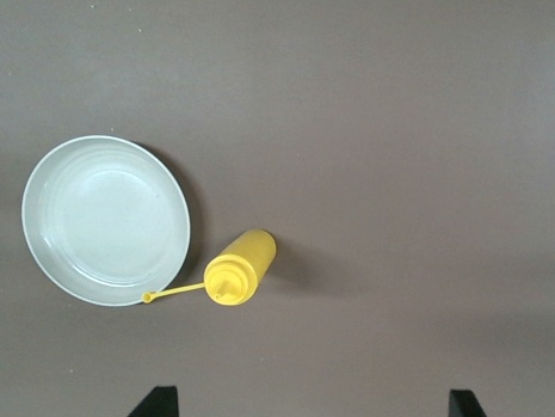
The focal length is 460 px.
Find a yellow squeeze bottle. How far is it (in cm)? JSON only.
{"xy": [239, 268], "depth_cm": 40.1}
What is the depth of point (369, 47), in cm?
50.3
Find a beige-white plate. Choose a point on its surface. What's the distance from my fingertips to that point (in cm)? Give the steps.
Where the fingertips would meet: at (317, 399), depth ≈ 16.4 cm
Beige-white plate: at (106, 220), depth ≈ 54.6 cm
Ahead = object depth - fingertip depth = 54.6 - 16.4 = 38.2 cm
Right of the fingertips ≈ -27.6 cm
Down from the fingertips ≈ -7.3 cm
Total distance = sqrt(ahead^2 + right^2 + down^2) = sqrt(38.2^2 + (-27.6)^2 + (-7.3)^2) = 47.7 cm
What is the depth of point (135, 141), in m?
0.53
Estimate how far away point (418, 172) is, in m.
0.52
